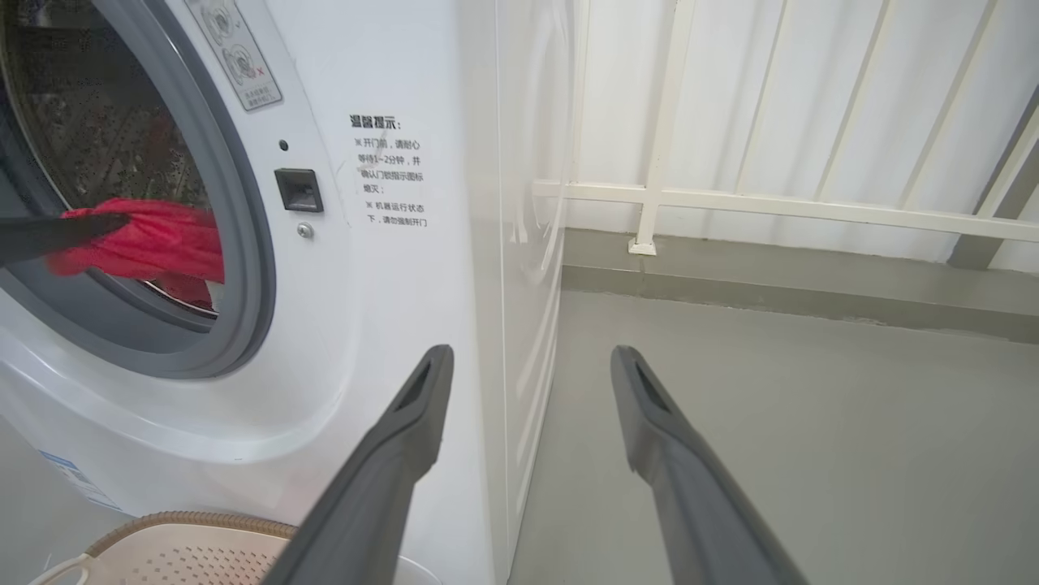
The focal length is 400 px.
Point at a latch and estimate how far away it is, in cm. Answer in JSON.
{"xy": [297, 189], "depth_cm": 21.8}
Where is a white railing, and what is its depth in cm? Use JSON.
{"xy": [772, 202], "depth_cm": 101.2}
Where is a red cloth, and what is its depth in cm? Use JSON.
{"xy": [147, 236], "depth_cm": 29.6}
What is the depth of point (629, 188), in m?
1.085
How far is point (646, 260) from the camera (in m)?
1.113
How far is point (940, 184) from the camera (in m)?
0.980
